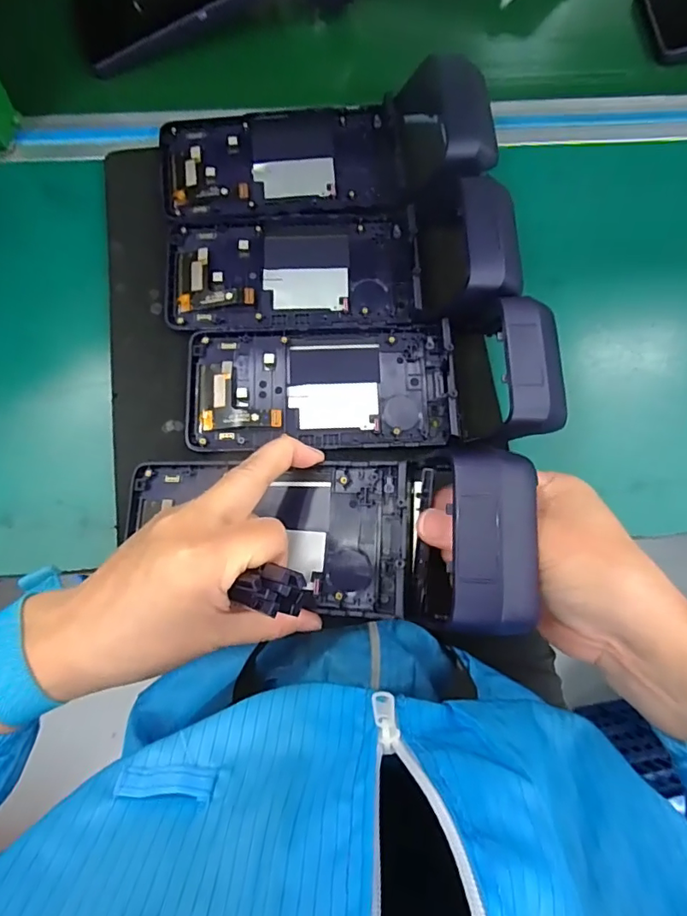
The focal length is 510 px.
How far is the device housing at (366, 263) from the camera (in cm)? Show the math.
Edge pixels: (167, 290), (518, 238)
True span: about 22.4 cm
Apparent span = sqrt((518 - 167)^2 + (290 - 238)^2) = 355 px
Depth = focal length * true span / apparent span = 510 * 22.4 / 355 = 32.2 cm
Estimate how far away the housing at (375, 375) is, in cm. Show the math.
Edge pixels: (189, 385), (563, 372)
True span: about 22.3 cm
Apparent span = sqrt((563 - 189)^2 + (385 - 372)^2) = 374 px
Depth = focal length * true span / apparent span = 510 * 22.3 / 374 = 30.4 cm
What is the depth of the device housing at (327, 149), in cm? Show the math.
Edge pixels: (164, 196), (492, 113)
True span: about 23.0 cm
Apparent span = sqrt((492 - 164)^2 + (196 - 113)^2) = 338 px
Depth = focal length * true span / apparent span = 510 * 23.0 / 338 = 34.7 cm
